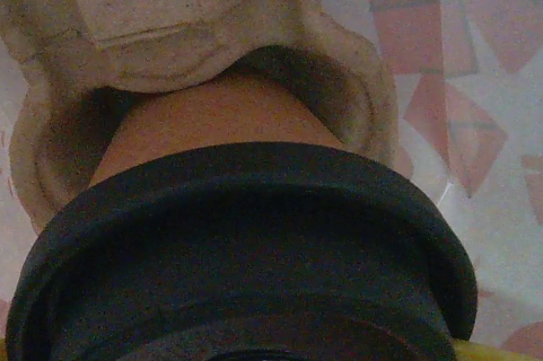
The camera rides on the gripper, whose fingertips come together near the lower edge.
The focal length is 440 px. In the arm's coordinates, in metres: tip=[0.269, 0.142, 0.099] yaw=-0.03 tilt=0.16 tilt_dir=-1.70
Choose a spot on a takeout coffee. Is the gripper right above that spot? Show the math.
Takeout coffee: pixel (219, 128)
Where the gripper would land: (213, 356)
Error right in the image ≈ 0.002 m
Error up in the image ≈ 0.041 m
Image right, in the arm's axes = (cos(yaw), sin(yaw)) = (cos(-0.03), sin(-0.03)) = (1.000, -0.030)
Image up, in the arm's axes = (-sin(yaw), cos(yaw)) = (0.030, 1.000)
Move = error right × image right + error up × image up = 0.002 × (1.000, -0.030) + 0.041 × (0.030, 1.000) = (0.003, 0.041) m
New position = tip + move = (0.269, 0.142) + (0.003, 0.041) = (0.272, 0.183) m
Length of the move = √(0.003² + 0.041²) = 0.041 m
Lined up (within 0.02 m)? 0.041 ≥ 0.02, so no
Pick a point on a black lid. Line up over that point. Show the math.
Black lid: pixel (239, 292)
Where the gripper would land: (213, 356)
Error right in the image ≈ 0.004 m
Error up in the image ≈ 0.036 m
Image right, in the arm's axes = (cos(yaw), sin(yaw)) = (cos(-0.03), sin(-0.03)) = (1.000, -0.030)
Image up, in the arm's axes = (-sin(yaw), cos(yaw)) = (0.030, 1.000)
Move = error right × image right + error up × image up = 0.004 × (1.000, -0.030) + 0.036 × (0.030, 1.000) = (0.005, 0.036) m
New position = tip + move = (0.269, 0.142) + (0.005, 0.036) = (0.274, 0.178) m
Length of the move = √(0.005² + 0.036²) = 0.036 m
Lined up to begin with (within 0.02 m)? 0.036 ≥ 0.02, so no
